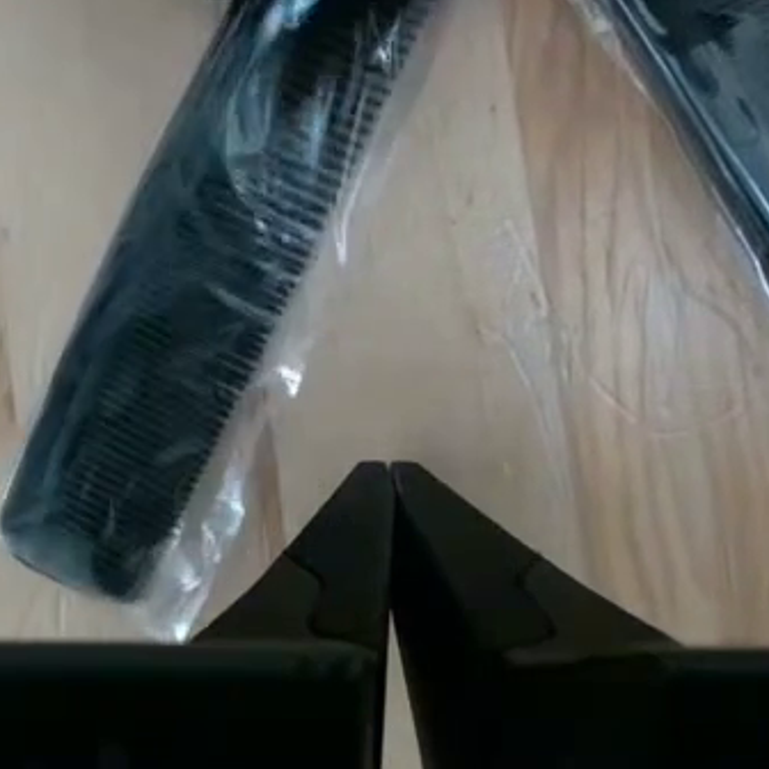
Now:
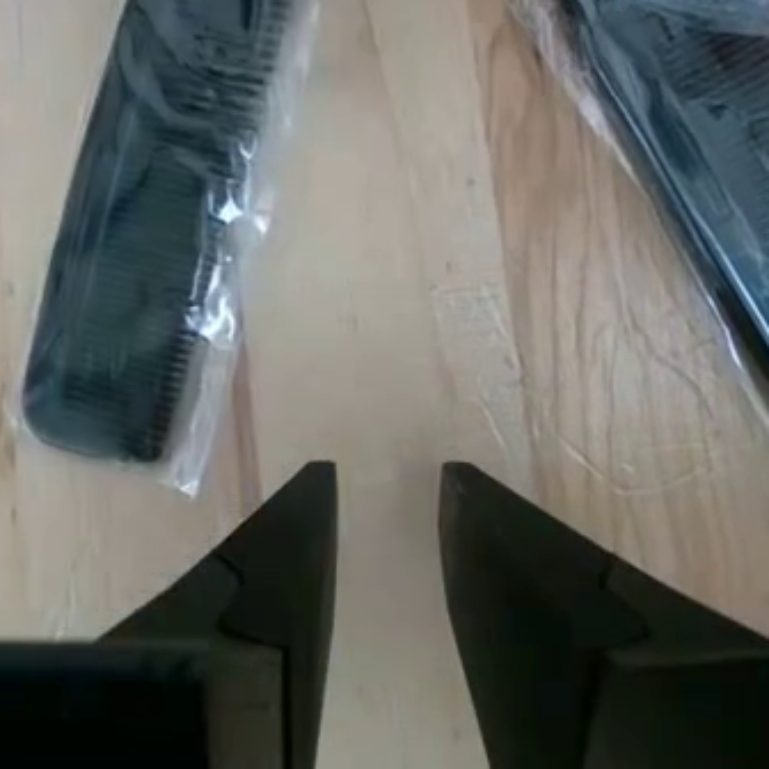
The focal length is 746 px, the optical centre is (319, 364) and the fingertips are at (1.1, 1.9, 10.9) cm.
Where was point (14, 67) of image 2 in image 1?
out of view
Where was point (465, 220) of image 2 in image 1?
[488, 150]
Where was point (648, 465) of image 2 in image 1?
[684, 406]
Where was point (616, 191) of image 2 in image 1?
[647, 116]
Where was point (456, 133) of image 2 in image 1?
[477, 58]
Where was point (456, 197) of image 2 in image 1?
[478, 126]
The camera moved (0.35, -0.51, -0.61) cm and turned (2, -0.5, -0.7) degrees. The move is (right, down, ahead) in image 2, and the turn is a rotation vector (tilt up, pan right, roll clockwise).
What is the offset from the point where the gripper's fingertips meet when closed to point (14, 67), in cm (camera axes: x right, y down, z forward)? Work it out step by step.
Match in image 1: out of view, so can't triangulate
Depth by eye ≈ 13.7 cm
Right of the camera = (x − centre x) × depth / focal length = (14 − 319) × 13.7 / 746 = -5.6 cm
Down from the camera = (y − centre y) × depth / focal length = (67 − 364) × 13.7 / 746 = -5.5 cm
From the fingertips = (right, down, depth) − fingertips = (-5.6, -5.5, 13.7) − (1.1, 1.9, 10.9) = (-6.7, -7.4, 2.8) cm
Between the fingers? no
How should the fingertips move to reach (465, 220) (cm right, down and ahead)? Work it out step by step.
Match in image 1: (488, 150)
Lens distortion: small
Corrected for the turn = (488, 150) rotated by (-2, 0.5, 0.7) degrees = (496, 180)
Disparity in y = 180 − 220 = -40 px
Pixels from centre = 180 − 364 = -184 px
Depth = (focal length × move down − pixels from centre × move ahead) / disparity = (746 × (-0.51) − (-184) × (-0.61)) / (-40) = (-380.46 − 112.24) / (-40) = -492.7 / (-40) = 12.3 cm
Right of the camera = (x − centre x) × depth / focal length = (465 − 319) × 12.3 / 746 = 2.4 cm
Down from the camera = (y − centre y) × depth / focal length = (220 − 364) × 12.3 / 746 = -2.4 cm
From the fingertips = (right, down, depth) − fingertips = (2.4, -2.4, 12.3) − (1.1, 1.9, 10.9) = (1.3, -4.3, 1.4) cm
Between the fingers? no
